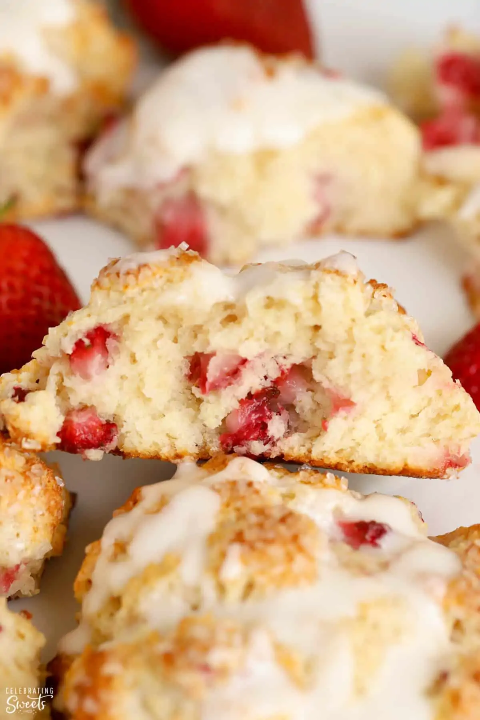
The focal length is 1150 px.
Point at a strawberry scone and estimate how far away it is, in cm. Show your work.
Pixel: (254, 157)
Edge pixels: (84, 165), (418, 151)
Span in the image = sqrt((418 - 84)**2 + (165 - 151)**2) = 334 px
Real span ~ 7.8 cm
Depth = focal length * real span / span in the image = 1150 * 7.8 / 334 = 26.9 cm
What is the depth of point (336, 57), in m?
0.32
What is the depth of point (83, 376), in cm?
20.2
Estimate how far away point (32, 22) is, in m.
0.27
